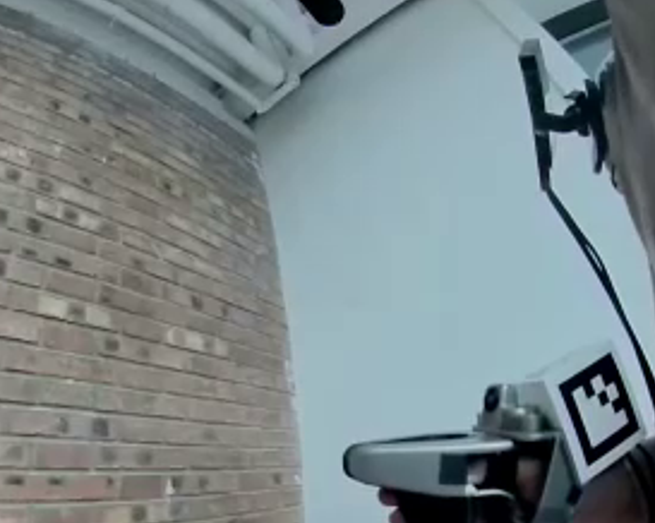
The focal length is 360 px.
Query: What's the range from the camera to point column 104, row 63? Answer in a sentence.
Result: The range from the camera to point column 104, row 63 is 43.4 in.
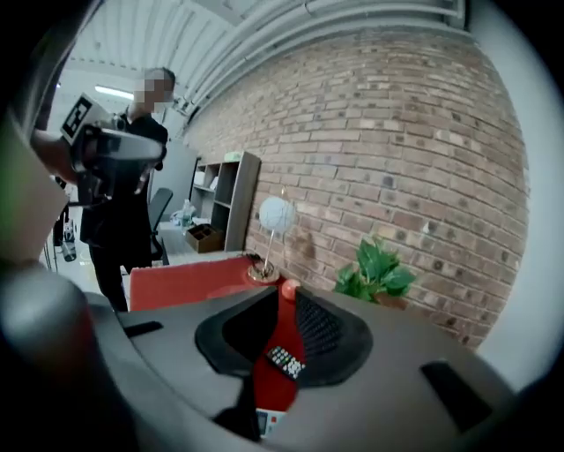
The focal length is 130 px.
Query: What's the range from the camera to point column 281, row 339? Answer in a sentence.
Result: The range from the camera to point column 281, row 339 is 11.7 in.
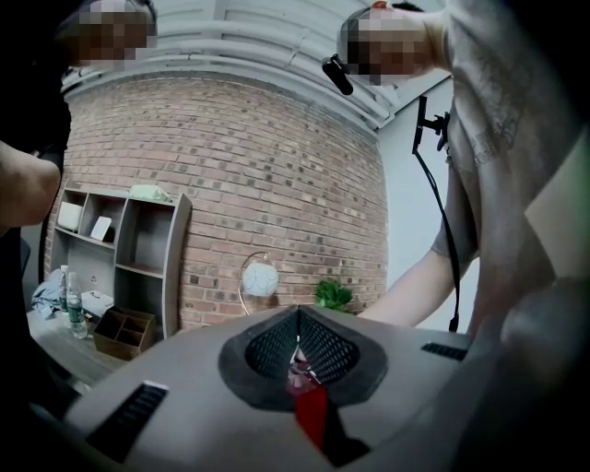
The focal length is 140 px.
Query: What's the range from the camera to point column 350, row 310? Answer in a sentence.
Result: The range from the camera to point column 350, row 310 is 33.6 in.
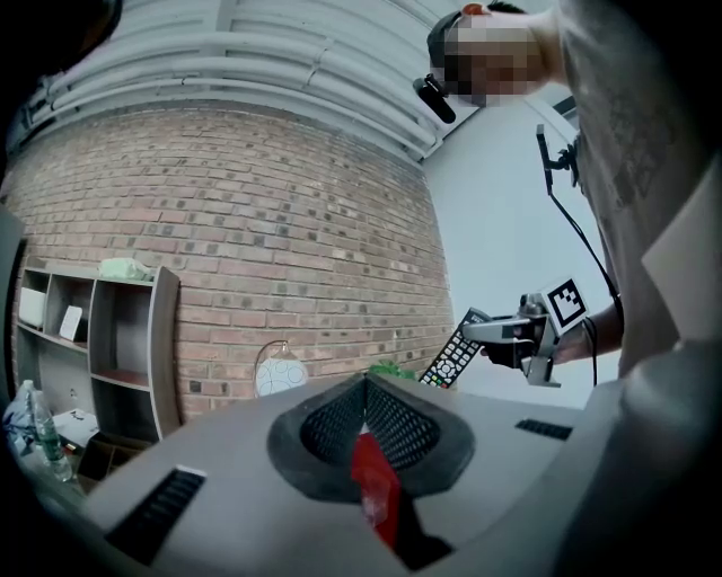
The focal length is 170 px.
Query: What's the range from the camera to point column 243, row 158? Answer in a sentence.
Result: The range from the camera to point column 243, row 158 is 23.6 in.
